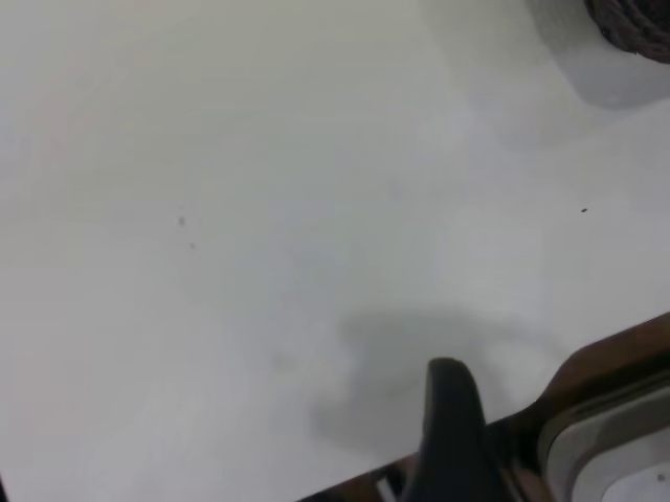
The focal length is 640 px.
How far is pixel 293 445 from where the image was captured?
1.558 feet

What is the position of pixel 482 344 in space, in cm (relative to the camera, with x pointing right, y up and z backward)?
(10.0, -6.2, -46.1)

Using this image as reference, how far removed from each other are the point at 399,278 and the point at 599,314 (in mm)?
141

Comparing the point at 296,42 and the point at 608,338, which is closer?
the point at 608,338

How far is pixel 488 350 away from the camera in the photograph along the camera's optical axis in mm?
460

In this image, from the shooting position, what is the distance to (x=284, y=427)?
477 mm

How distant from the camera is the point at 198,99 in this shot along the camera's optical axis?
49.9 cm

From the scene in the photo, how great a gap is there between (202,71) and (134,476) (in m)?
0.315

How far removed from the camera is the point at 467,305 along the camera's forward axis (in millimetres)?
464

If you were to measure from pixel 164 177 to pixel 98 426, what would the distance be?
19.8 centimetres

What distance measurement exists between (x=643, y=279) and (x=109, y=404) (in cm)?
40.3

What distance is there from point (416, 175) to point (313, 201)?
7.9 centimetres

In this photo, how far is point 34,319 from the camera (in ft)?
1.665

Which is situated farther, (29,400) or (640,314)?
(29,400)

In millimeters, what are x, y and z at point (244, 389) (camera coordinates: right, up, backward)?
(-73, -99, -483)

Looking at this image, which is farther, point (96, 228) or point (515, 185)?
point (96, 228)

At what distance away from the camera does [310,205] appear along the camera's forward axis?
1.588ft

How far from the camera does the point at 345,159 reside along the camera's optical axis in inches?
18.99

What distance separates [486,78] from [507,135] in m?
0.045

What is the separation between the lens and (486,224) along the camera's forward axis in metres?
0.466

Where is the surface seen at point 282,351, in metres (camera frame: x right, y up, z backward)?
(-0.045, -0.070, -0.480)
